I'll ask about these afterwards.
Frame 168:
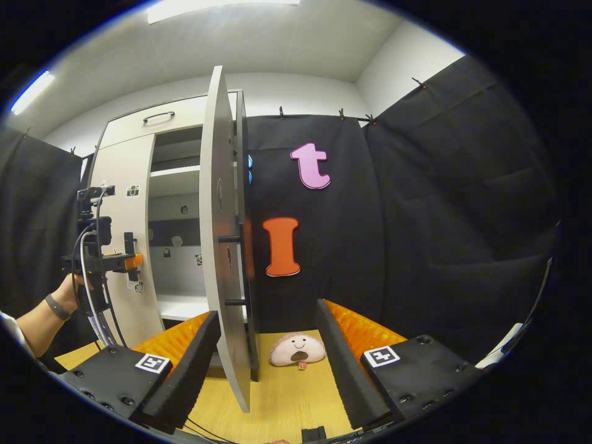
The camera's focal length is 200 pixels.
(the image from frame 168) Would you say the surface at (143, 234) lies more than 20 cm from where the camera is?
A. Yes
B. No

A

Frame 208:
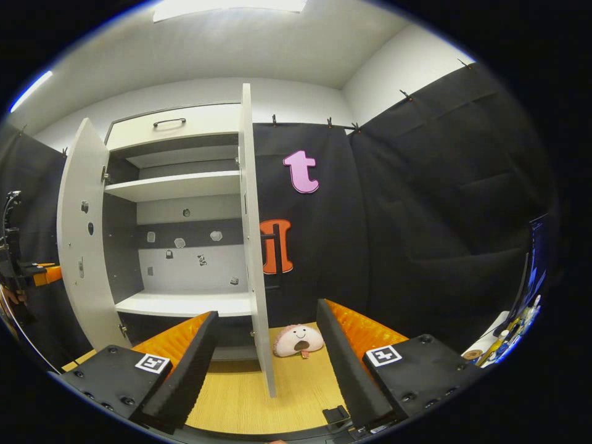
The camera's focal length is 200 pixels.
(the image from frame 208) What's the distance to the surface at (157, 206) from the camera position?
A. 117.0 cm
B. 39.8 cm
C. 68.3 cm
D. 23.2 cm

C

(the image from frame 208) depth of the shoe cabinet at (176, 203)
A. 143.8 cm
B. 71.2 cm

B

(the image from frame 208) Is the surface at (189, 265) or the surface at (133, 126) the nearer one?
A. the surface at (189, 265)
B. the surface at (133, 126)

B

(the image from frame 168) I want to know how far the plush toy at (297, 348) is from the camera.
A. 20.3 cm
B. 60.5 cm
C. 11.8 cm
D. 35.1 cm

B

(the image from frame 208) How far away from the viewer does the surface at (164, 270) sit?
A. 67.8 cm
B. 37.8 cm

A

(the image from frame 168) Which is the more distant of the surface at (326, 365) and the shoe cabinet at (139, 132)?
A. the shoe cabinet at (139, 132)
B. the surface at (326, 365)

B

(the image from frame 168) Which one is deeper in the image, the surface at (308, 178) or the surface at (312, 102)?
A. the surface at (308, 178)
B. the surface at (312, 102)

B

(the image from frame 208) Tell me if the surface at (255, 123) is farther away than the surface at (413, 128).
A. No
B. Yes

B

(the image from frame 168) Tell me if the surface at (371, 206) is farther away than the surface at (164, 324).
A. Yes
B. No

A

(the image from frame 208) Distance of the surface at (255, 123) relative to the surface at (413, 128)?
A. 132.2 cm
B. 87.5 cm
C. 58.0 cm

B

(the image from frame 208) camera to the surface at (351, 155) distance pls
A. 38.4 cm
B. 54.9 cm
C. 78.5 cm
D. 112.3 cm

D

